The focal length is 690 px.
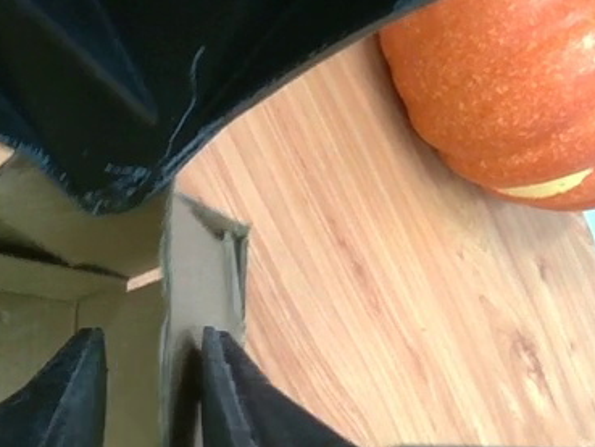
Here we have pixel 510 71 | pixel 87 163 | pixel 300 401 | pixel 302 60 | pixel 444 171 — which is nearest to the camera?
pixel 302 60

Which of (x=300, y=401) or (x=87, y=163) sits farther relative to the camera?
(x=300, y=401)

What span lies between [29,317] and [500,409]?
0.988 feet

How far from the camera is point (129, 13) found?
3.46 inches

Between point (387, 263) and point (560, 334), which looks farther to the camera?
point (560, 334)

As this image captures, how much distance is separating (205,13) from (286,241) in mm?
253

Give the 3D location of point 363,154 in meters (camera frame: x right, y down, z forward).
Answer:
(0.034, -0.038, 0.400)

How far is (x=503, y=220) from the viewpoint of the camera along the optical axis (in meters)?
0.490

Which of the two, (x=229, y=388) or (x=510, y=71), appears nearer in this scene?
(x=229, y=388)

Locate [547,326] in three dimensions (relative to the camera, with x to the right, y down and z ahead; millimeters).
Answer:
(160, 69, 496)

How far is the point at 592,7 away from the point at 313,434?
1.040 feet

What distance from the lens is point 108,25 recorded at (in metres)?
0.089

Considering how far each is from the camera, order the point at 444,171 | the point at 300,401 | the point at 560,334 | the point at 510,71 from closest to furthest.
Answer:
1. the point at 300,401
2. the point at 510,71
3. the point at 444,171
4. the point at 560,334

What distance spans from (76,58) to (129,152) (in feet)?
0.106

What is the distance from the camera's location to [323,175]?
0.371m

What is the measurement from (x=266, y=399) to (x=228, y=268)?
0.080 metres

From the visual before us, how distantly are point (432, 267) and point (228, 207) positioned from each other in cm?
15.2

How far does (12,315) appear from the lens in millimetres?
229

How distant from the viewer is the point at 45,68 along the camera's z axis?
0.309ft

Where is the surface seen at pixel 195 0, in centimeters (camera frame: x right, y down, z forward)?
(-1.3, -2.8, 8.7)

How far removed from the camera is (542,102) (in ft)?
1.174

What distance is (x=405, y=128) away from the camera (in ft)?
1.428

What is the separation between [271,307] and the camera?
32.1 centimetres
